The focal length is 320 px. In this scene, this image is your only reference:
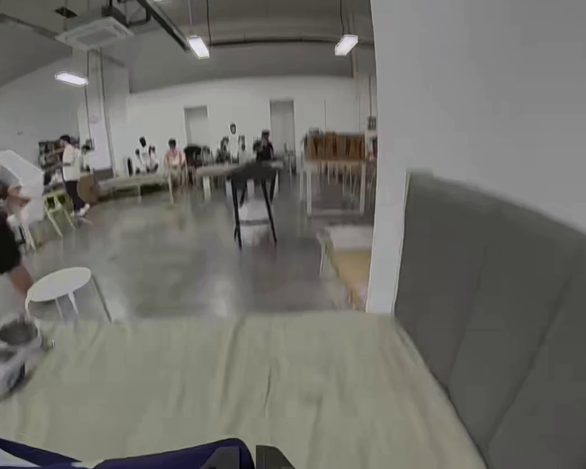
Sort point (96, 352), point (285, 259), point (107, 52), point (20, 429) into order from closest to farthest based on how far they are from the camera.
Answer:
point (20, 429)
point (96, 352)
point (285, 259)
point (107, 52)

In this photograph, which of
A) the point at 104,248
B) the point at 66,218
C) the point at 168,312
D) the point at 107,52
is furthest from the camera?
the point at 107,52

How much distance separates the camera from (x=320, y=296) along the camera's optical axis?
6.690ft

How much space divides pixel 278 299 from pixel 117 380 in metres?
1.52

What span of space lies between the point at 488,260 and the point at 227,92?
690.9 cm

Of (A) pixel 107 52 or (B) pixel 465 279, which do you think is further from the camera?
(A) pixel 107 52

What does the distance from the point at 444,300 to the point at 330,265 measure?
199.1 cm

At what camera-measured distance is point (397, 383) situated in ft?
1.82

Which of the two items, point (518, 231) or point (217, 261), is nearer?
point (518, 231)

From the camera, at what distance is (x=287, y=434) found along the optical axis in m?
0.43

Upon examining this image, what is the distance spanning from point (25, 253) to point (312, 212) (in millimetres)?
3949

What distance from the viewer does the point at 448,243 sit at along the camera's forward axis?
55.6 centimetres

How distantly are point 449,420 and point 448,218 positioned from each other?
36.4 centimetres

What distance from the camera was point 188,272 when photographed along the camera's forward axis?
2528 mm

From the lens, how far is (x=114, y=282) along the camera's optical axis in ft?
7.67

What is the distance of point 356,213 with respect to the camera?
13.935 ft

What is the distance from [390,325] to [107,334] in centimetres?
74.4

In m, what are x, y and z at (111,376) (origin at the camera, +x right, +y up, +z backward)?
(-0.384, -0.286, -0.546)

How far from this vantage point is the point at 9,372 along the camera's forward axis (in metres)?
0.46

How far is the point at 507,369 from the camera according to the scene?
360 mm

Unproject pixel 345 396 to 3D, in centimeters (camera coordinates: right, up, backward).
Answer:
(10.5, -29.1, -52.4)

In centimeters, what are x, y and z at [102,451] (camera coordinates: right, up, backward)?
(-30.5, -33.8, -35.9)

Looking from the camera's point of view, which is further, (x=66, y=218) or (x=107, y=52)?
(x=107, y=52)
